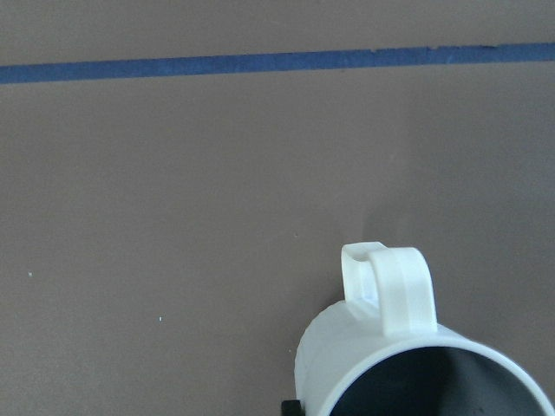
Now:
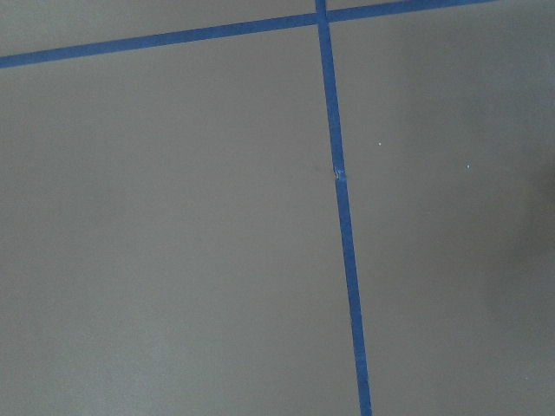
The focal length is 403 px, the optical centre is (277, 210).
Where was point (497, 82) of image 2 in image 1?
[213, 196]
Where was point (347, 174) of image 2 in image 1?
out of view
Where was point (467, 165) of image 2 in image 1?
[163, 316]
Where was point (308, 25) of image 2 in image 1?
out of view
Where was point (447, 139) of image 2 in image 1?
[135, 275]
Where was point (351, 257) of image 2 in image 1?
out of view
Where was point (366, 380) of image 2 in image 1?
out of view
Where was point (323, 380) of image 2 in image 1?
out of view
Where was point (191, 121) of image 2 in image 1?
out of view
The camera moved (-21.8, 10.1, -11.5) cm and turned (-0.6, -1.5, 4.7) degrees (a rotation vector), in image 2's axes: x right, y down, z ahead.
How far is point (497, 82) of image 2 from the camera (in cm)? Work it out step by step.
In image 1: (213, 196)
Lens distortion: small
With the camera's turn undone = (213, 196) rotated by (0.6, 1.5, -4.7) degrees = (223, 197)
Parallax in x = 223 - 497 = -274 px
Pixels from centre = 223 - 277 = -54 px
Depth = (focal length · move right - pixels from centre · move ahead) / parallax = (403 · (-21.8) - (-54) · (-11.5)) / (-274) = (-8785.4 - 621) / (-274) = -9406.4 / (-274) = 34.3 cm
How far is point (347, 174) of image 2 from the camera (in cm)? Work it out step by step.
In image 1: out of view, so can't triangulate
Depth ≈ 35.1 cm
